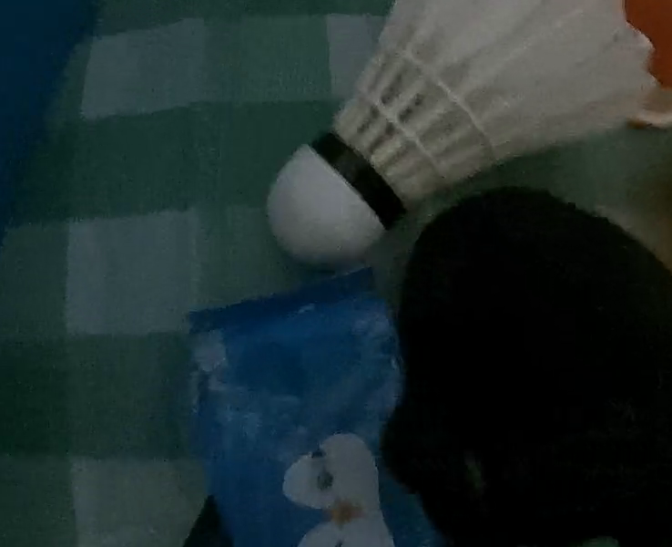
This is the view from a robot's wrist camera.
<question>Estimate depth: the surface at (316, 233). I need it in centimetres. Just the number.</question>
<answer>11.3</answer>
<question>Distance from the surface at (628, 225) to the surface at (316, 233), in centimetres? Just the number.</question>
<answer>8.9</answer>
<question>Does the surface at (114, 10) lie farther from the camera than the surface at (136, 334)? Write 1 for yes and 0 for no.</question>
<answer>1</answer>
<question>If you stretched a string from the surface at (114, 10) straight to the surface at (136, 334), how long would it be, in centimetres? Just the number.</question>
<answer>10.5</answer>
<question>Measure the surface at (76, 497) to the surface at (106, 366), straight line. I need it in centimetres. Just the number.</question>
<answer>3.4</answer>
<question>How much distance separates the camera from the surface at (106, 366), in centimetres? Just the number.</question>
<answer>13.0</answer>
